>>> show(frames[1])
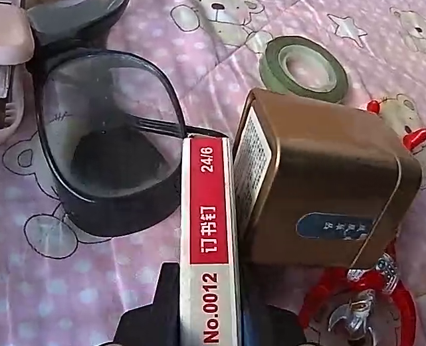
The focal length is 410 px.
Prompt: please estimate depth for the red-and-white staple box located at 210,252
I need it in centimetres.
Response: 10.3

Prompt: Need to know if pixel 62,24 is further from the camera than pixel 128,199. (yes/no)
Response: yes

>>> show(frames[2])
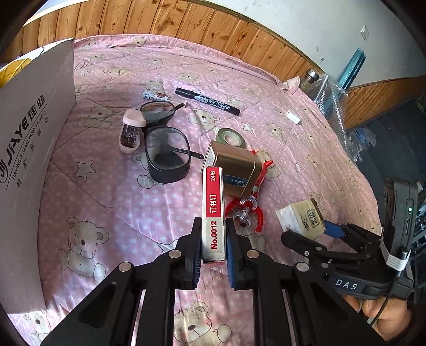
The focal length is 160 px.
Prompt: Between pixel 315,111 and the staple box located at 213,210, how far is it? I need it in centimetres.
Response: 74.0

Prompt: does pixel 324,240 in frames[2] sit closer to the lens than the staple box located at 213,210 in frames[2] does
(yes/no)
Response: no

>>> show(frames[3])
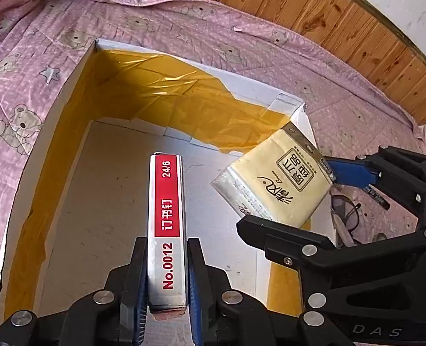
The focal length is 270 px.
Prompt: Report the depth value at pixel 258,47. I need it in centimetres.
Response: 51.7

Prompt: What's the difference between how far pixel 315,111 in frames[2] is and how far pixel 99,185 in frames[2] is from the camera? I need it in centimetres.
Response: 43.8

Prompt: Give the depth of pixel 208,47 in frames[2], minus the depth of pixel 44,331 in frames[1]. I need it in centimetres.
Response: 32.7

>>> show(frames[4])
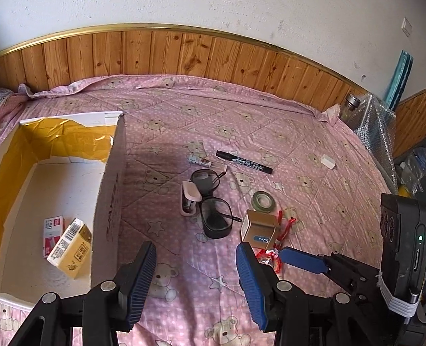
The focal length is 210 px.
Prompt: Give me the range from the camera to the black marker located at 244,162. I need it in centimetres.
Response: 45.3

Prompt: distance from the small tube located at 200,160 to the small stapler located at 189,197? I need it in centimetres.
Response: 13.2

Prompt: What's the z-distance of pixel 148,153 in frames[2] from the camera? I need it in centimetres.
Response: 16.8

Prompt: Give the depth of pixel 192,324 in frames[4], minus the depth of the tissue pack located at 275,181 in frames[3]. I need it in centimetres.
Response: 7.3

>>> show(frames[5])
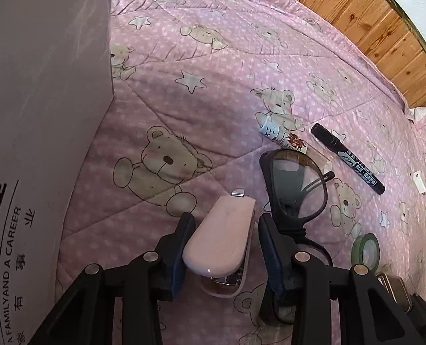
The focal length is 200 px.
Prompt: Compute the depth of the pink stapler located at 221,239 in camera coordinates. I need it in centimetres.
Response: 9.0

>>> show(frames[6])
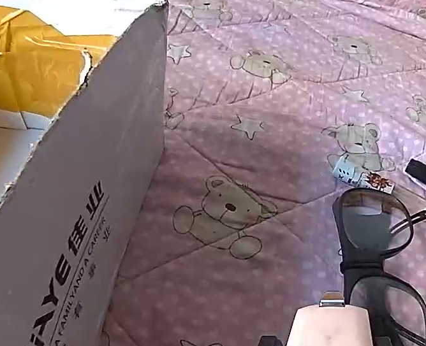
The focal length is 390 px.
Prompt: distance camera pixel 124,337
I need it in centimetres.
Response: 19.8

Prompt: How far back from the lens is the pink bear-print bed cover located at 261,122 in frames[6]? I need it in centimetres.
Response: 31.4

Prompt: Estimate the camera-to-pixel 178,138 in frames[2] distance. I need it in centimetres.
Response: 19.3

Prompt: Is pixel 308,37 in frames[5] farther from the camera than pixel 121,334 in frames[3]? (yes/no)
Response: yes

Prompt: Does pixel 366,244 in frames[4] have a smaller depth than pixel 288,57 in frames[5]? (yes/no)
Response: no

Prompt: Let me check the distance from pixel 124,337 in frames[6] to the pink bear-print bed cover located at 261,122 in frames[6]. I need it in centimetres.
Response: 19.4

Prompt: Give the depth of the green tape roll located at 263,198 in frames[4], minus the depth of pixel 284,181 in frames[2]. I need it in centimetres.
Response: 14.5

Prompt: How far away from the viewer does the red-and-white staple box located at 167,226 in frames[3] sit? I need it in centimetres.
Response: 10.2

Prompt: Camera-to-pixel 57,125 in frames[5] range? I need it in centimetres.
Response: 7.2

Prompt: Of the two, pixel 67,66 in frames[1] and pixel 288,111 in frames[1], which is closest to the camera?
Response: pixel 288,111 in frames[1]

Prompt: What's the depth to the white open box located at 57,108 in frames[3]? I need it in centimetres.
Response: 16.5

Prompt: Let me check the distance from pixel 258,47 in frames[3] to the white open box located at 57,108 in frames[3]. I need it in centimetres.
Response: 46.3

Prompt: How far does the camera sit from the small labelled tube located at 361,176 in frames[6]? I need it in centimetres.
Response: 27.4

